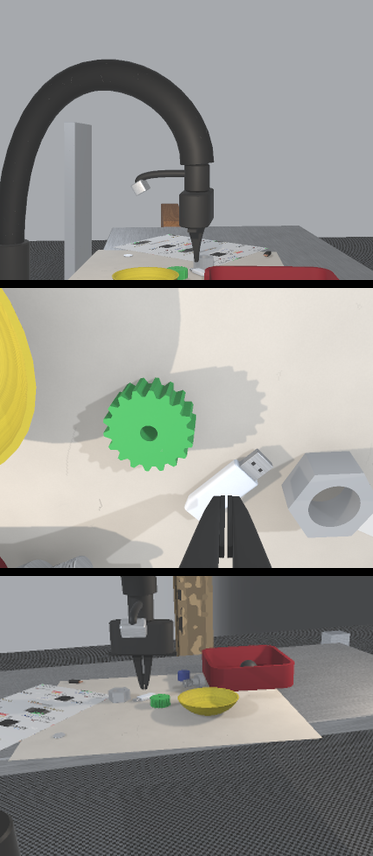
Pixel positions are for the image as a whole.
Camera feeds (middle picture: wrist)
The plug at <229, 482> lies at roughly 0.18 metres from the camera.
